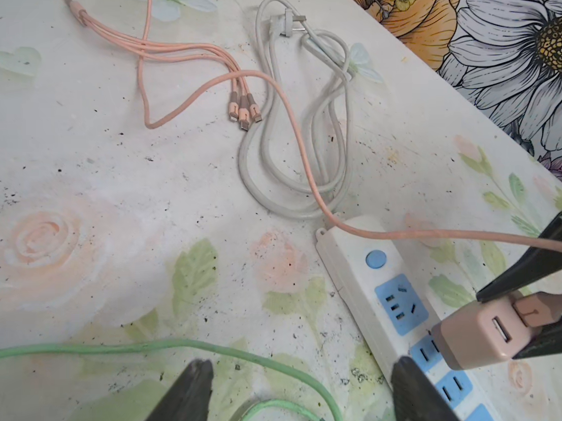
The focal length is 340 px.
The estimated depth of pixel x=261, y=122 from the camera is 0.336 metres.
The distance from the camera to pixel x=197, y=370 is 0.092 metres.
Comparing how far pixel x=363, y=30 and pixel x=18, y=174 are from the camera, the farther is pixel x=363, y=30.
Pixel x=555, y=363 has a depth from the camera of 0.305 metres.
